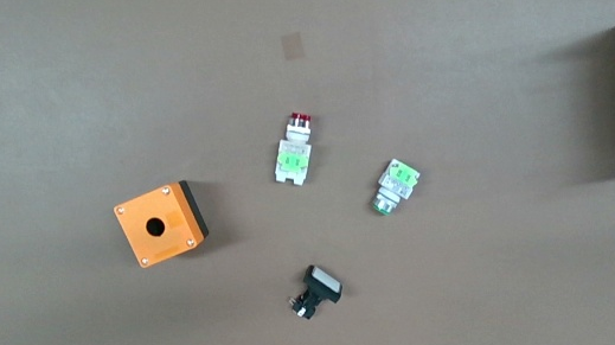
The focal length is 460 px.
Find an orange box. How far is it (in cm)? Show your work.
Position in the image: (164, 225)
Edges: (128, 238), (198, 209)
Apparent size = √((198 - 128)² + (238 - 209)²) = 76 px
True size ≈ 8.5 cm
Distance = focal length · true size / apparent size = 460 · 8.5 / 76 = 51.4 cm
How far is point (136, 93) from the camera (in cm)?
55.5
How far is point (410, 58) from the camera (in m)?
0.549
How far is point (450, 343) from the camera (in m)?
0.607
